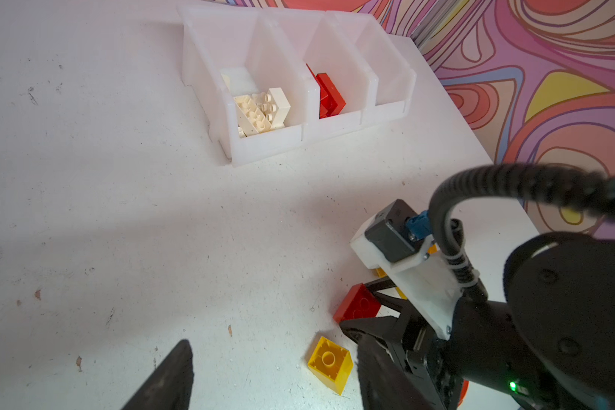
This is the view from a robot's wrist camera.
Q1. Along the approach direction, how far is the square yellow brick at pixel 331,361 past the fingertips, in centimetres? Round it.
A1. 11

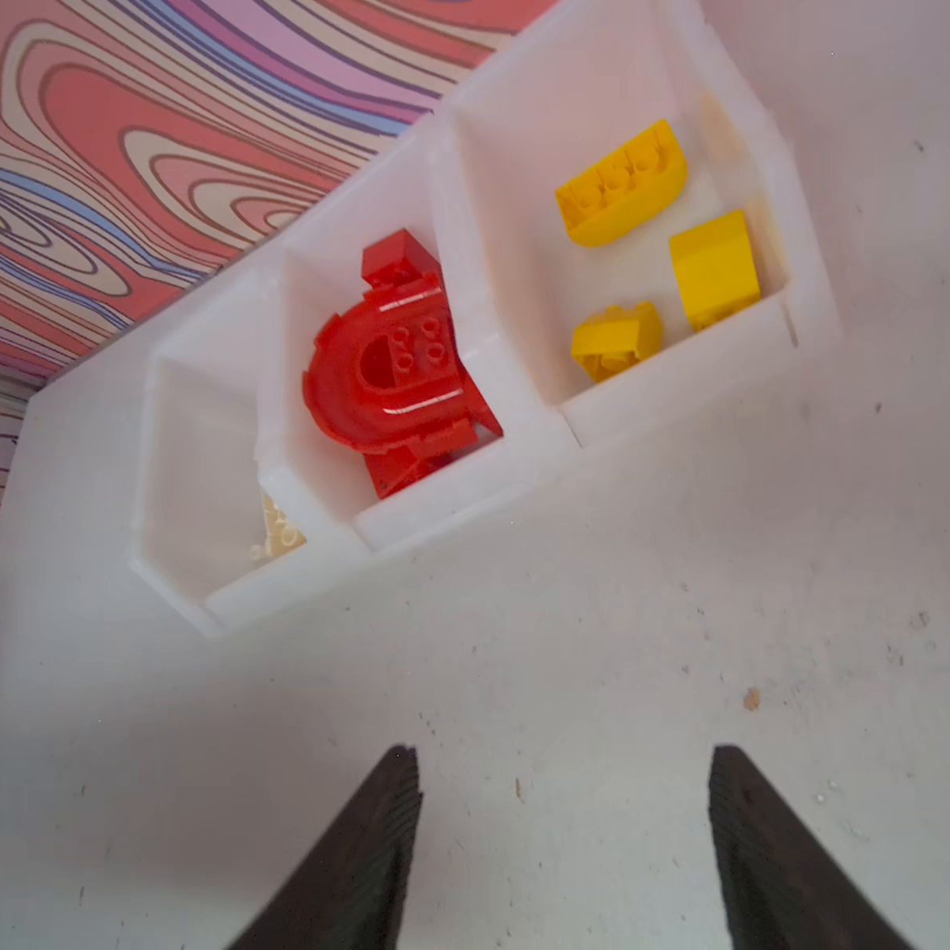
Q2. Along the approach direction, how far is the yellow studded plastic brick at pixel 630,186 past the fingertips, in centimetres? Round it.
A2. 24

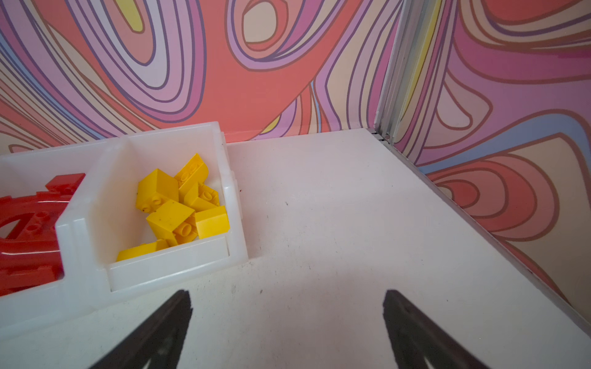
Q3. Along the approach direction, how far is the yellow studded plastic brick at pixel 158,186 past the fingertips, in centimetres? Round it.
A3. 15

